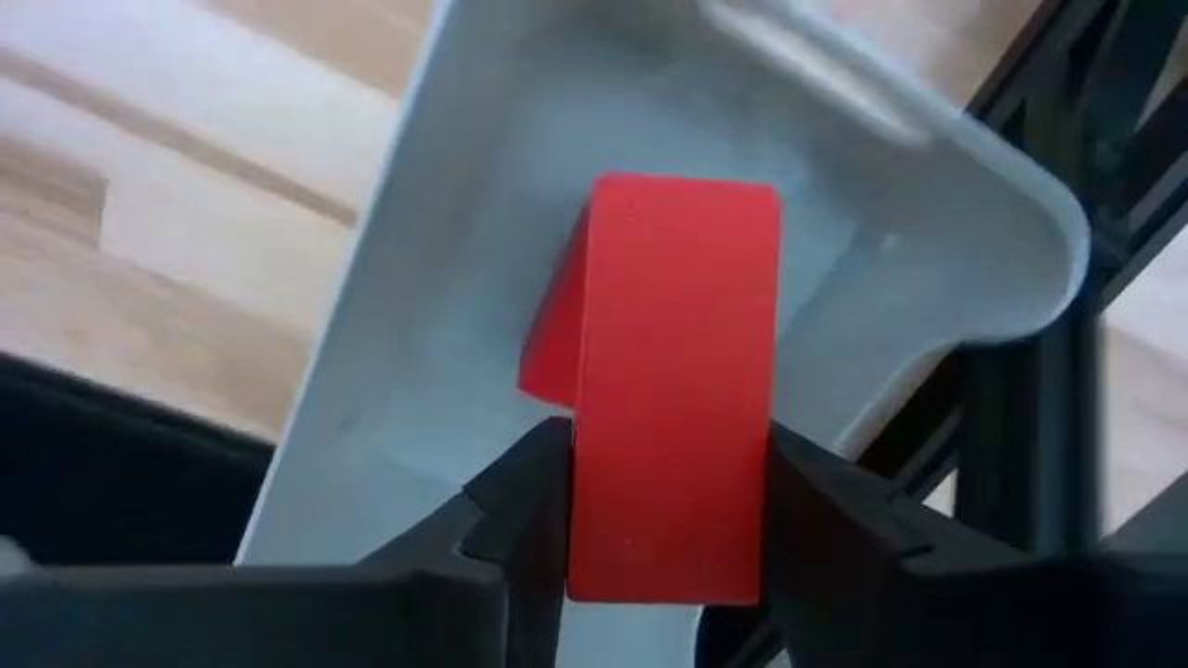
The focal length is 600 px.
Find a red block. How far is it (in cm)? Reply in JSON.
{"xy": [650, 351], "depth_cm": 9.1}
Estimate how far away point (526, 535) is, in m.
0.066
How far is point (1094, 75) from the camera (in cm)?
15.5
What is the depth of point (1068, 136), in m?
0.155
